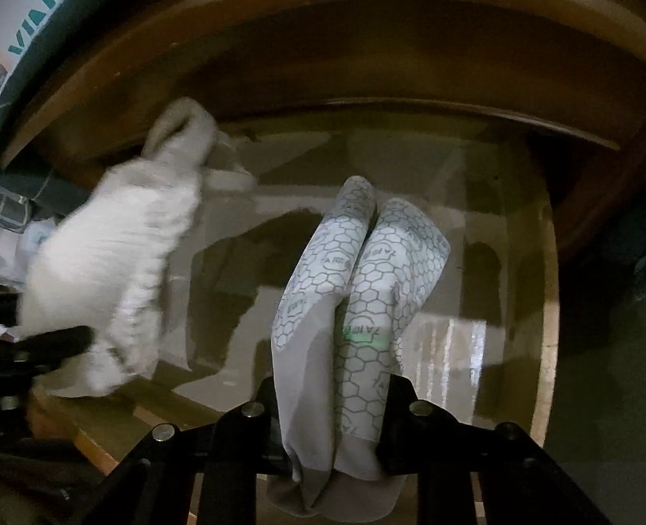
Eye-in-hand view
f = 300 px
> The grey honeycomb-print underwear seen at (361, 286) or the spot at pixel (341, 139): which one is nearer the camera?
grey honeycomb-print underwear seen at (361, 286)
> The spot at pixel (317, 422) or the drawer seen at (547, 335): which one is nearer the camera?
spot at pixel (317, 422)
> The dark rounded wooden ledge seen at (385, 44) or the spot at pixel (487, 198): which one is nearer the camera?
dark rounded wooden ledge seen at (385, 44)
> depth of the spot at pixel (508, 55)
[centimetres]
6.4
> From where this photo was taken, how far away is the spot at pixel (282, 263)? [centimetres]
24.9
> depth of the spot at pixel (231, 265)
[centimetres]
26.1
